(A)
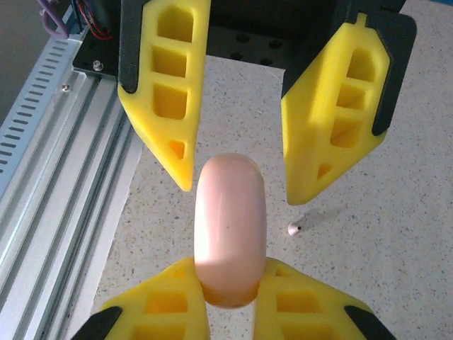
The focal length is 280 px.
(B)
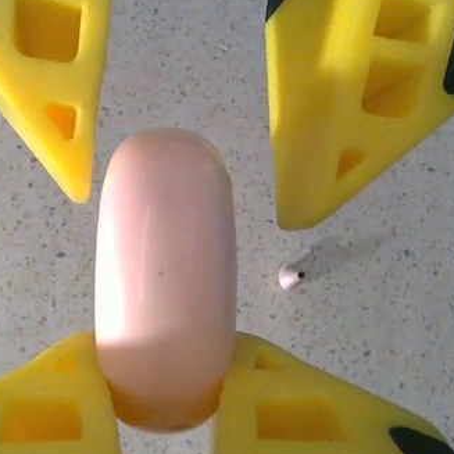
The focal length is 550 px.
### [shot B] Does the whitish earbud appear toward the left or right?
right

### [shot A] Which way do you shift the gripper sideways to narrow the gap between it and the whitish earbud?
right

